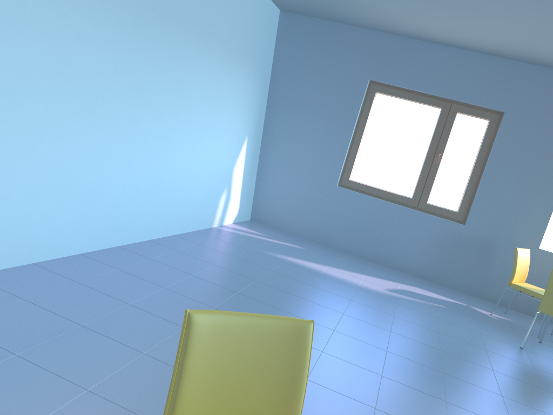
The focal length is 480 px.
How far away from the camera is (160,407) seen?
1.86 meters

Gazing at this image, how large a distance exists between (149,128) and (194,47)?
0.86 m

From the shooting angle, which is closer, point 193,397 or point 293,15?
point 193,397

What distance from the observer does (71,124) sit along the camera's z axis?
2779 mm

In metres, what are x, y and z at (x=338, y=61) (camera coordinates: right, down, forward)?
(0.71, -1.67, 5.49)

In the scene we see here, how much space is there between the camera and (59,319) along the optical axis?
90.2 inches

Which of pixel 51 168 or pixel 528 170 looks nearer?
pixel 51 168

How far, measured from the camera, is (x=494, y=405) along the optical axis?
2.70 meters

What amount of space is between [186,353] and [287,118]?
4857 mm

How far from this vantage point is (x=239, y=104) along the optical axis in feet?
16.3

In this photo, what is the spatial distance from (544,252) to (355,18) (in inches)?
124

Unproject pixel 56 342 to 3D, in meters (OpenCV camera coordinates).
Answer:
(-0.96, 0.59, 2.09)

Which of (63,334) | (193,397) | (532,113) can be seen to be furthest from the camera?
(532,113)

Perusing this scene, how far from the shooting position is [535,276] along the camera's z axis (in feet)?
16.6

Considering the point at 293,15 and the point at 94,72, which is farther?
the point at 293,15

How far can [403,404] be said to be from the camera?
2.42 m

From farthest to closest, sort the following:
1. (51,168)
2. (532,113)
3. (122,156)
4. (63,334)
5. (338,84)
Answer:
(338,84), (532,113), (122,156), (51,168), (63,334)

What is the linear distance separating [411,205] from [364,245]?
699 millimetres

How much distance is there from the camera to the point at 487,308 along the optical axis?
16.1ft

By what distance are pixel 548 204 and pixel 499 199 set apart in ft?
1.53

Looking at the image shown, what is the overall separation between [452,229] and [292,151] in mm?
2010

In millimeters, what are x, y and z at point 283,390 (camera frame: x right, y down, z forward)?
(17, 453, 1187)

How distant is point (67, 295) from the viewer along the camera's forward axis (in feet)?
8.40
